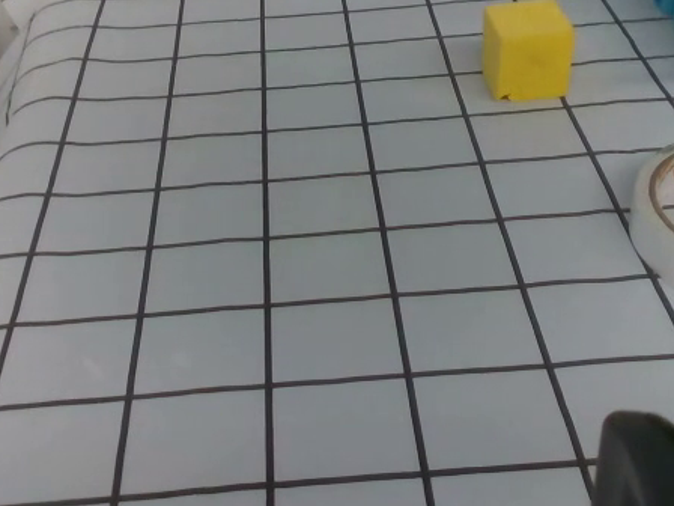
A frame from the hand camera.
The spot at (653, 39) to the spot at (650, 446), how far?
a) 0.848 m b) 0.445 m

b

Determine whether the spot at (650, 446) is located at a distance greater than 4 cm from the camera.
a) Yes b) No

a

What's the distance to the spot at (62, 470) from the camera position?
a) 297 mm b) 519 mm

a

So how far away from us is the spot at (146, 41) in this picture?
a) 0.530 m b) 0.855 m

a

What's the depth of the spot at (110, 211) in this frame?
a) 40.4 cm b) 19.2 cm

a

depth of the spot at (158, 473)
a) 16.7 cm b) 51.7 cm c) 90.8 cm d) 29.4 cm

d

